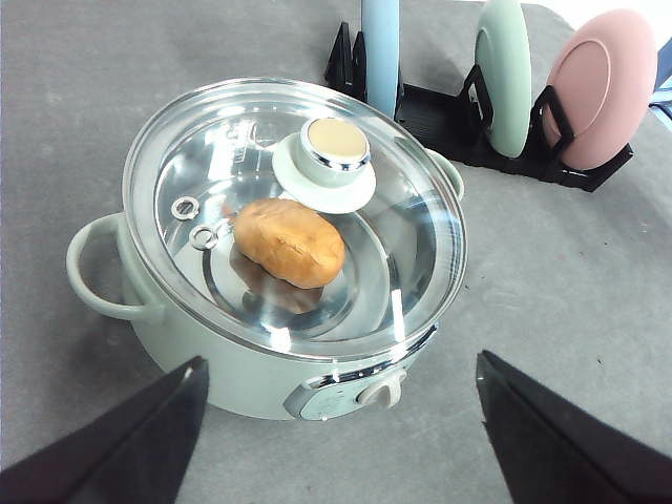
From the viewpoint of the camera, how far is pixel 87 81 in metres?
0.523

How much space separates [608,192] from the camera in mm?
720

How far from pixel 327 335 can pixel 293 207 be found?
0.114 meters

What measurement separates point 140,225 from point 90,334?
14.6 cm

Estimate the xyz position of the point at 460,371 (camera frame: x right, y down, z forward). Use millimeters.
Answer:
(108, 117, 466)

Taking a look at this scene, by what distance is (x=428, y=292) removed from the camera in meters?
0.345

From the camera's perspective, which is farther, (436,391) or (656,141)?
(656,141)

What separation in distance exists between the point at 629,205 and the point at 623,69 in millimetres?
248

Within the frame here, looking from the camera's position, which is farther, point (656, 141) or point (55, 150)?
point (656, 141)

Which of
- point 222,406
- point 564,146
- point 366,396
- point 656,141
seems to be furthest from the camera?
point 656,141

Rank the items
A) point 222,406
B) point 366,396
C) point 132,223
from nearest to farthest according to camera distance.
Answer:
1. point 132,223
2. point 366,396
3. point 222,406

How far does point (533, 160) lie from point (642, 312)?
24.0cm

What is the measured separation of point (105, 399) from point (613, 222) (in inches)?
26.11

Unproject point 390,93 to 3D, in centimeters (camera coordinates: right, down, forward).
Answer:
(4.3, -16.7, 50.8)

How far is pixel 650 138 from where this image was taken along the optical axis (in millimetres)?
860

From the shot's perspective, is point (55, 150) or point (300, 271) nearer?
point (300, 271)

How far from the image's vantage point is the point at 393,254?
1.464ft

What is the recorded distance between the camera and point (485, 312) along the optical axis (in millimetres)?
516

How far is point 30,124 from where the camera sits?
470 mm

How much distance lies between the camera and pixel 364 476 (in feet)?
1.257

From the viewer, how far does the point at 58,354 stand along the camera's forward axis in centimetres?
36.4

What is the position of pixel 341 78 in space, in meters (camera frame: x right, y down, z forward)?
(-0.009, -0.205, 0.566)

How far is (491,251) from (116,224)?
41.7 cm
